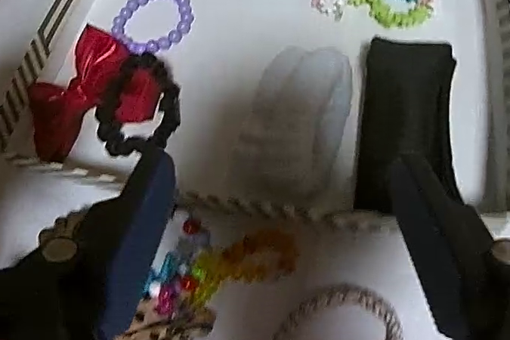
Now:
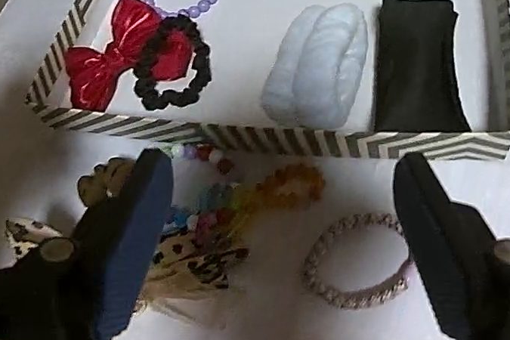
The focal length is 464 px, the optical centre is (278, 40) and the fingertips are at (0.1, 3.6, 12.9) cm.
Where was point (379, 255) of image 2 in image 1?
[353, 337]
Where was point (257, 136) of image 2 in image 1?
[225, 197]
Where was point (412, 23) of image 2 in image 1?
[404, 70]
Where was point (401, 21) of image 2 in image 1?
[392, 67]
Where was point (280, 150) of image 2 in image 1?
[251, 213]
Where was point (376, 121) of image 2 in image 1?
[357, 188]
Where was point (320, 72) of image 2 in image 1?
[297, 126]
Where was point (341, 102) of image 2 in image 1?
[320, 163]
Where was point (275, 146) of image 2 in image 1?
[245, 208]
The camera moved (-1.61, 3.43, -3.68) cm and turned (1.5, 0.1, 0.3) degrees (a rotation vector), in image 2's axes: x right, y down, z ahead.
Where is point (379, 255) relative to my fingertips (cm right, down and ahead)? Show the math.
Same point in image 1: (353, 337)
Lens distortion: too large to triangulate
Estimated depth ≈ 22.4 cm
Right of the camera ≈ 5.4 cm
Down from the camera ≈ 11.4 cm
From the fingertips = (right, down, depth) - fingertips = (5.4, 11.4, 22.4) - (0.1, 3.6, 12.9) = (5.3, 7.8, 9.5) cm
Would closing now pinch that exact spot? no
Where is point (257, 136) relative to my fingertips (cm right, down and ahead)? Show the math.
Same point in image 1: (225, 197)
Lens distortion: too large to triangulate
Estimated depth ≈ 25.9 cm
Right of the camera = (x - centre x) × depth / focal length = (257 - 278) × 25.9 / 464 = -1.2 cm
Down from the camera = (y - centre y) × depth / focal length = (136 - 40) × 25.9 / 464 = 5.4 cm
From the fingertips = (right, down, depth) - fingertips = (-1.2, 5.4, 25.9) - (0.1, 3.6, 12.9) = (-1.3, 1.8, 13.0) cm
Would closing now pinch that exact spot? no
